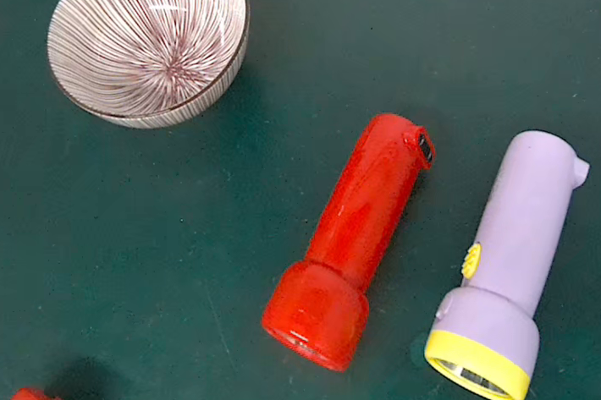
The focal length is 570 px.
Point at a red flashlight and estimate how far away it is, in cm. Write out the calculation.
Location: (313, 319)
Edges: (300, 354), (397, 116)
Size in pixels = sqrt((397 - 300)^2 + (354 - 116)^2) = 257 px
Real size ≈ 12.3 cm
Distance = focal length * real size / size in pixels = 570 * 12.3 / 257 = 27.3 cm
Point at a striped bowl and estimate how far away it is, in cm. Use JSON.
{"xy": [149, 19], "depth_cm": 35.9}
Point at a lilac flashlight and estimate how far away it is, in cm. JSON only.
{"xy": [482, 340], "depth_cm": 24.8}
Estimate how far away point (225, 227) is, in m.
0.324
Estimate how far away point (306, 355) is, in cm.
28.0
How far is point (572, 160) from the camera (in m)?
0.295
